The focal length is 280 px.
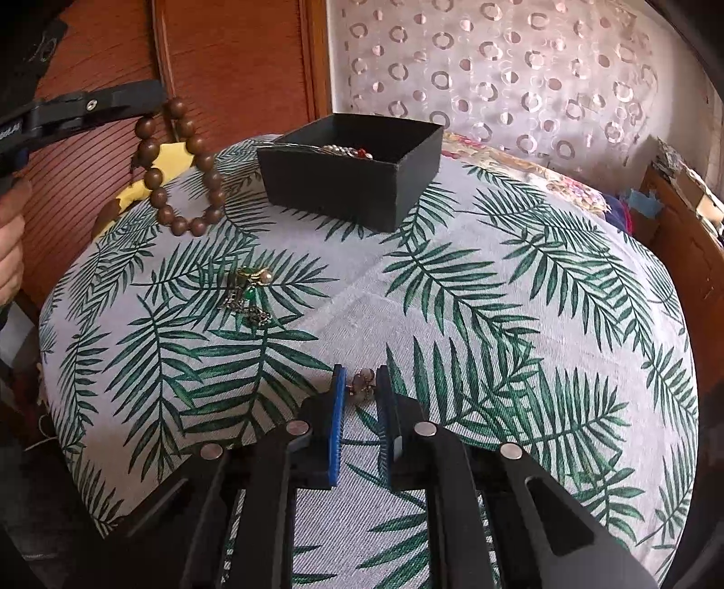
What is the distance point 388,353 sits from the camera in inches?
5.55

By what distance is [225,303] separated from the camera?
16.6 cm

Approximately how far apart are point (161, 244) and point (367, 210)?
0.662ft

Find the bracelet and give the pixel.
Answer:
[181,168]

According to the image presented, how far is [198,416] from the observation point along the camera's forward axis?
11.9 cm

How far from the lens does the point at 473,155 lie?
1020 millimetres

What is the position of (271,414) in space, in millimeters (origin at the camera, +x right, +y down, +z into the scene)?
(-43, 52, 122)

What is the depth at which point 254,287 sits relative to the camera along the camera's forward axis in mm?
174

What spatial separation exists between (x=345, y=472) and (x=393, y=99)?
2.274 meters

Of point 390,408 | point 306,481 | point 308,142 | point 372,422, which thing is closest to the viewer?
point 306,481

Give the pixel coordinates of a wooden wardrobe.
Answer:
[226, 59]

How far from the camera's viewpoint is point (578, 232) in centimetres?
20.8

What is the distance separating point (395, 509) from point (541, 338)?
123 millimetres

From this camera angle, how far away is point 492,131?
1509 millimetres

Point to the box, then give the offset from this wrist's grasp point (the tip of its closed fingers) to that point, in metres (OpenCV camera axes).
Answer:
[353, 181], offset (-0.006, -0.123, 0.052)

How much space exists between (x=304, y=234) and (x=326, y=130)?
14.7cm

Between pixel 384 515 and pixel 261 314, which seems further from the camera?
pixel 261 314

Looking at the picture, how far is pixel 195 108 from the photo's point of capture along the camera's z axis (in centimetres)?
62.8

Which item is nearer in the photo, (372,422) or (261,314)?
(372,422)

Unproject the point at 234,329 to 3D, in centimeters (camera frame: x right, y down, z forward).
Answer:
(-7.5, 1.4, 15.4)
